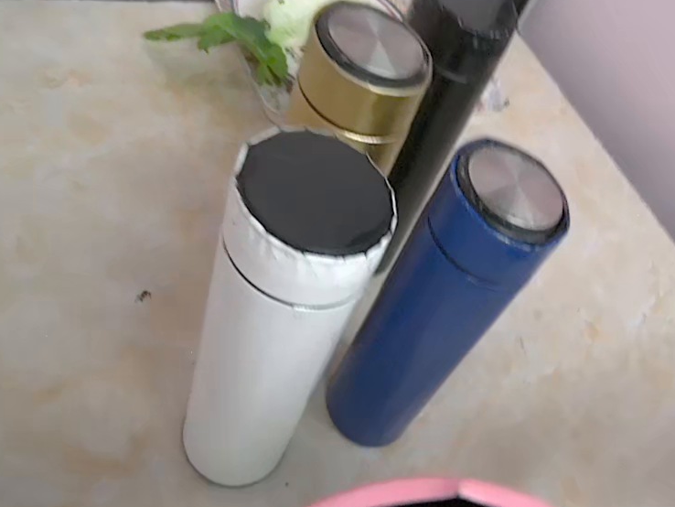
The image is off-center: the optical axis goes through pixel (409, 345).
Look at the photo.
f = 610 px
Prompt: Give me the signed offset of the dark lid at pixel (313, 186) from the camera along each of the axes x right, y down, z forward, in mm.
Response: -40, -51, 233

